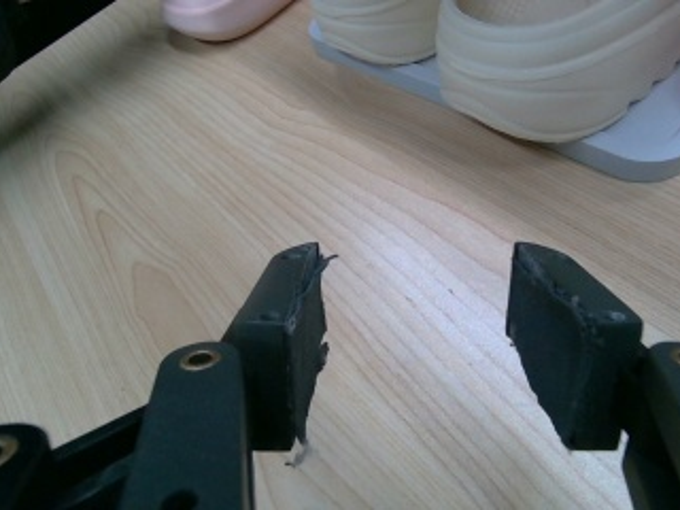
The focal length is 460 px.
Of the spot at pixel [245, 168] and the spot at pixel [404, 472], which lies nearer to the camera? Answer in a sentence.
Comparing how far the spot at pixel [245, 168] and the spot at pixel [404, 472] are from the camera, the nearer is the spot at pixel [404, 472].

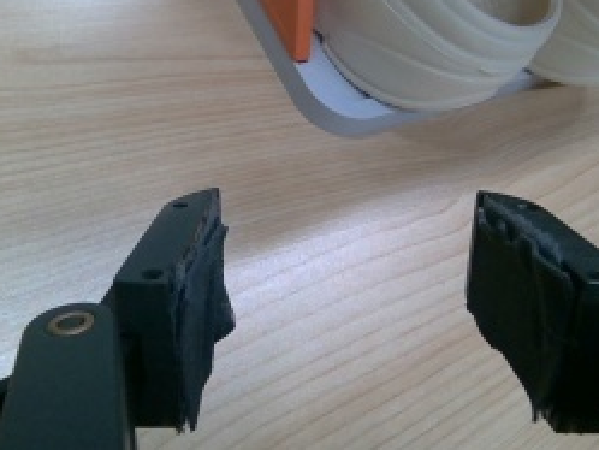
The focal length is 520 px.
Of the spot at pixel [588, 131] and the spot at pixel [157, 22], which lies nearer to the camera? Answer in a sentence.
Comparing how far the spot at pixel [588, 131] and the spot at pixel [157, 22] are from the camera, the nearer is the spot at pixel [157, 22].

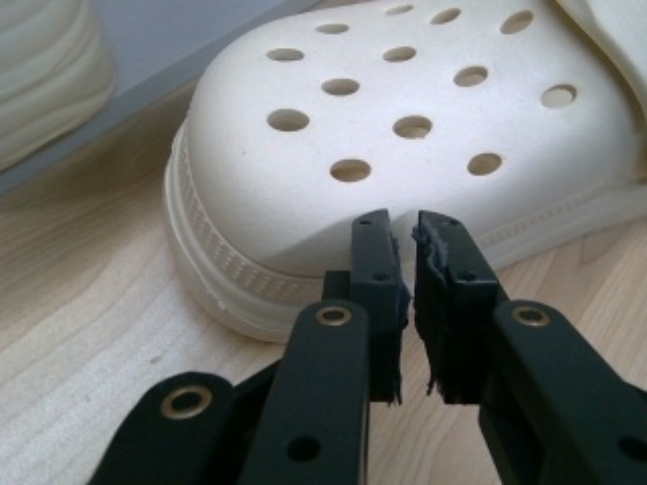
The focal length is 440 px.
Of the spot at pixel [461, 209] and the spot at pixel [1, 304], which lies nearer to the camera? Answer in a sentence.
Comparing how far the spot at pixel [461, 209] and the spot at pixel [1, 304] are from the camera, the nearer is the spot at pixel [461, 209].

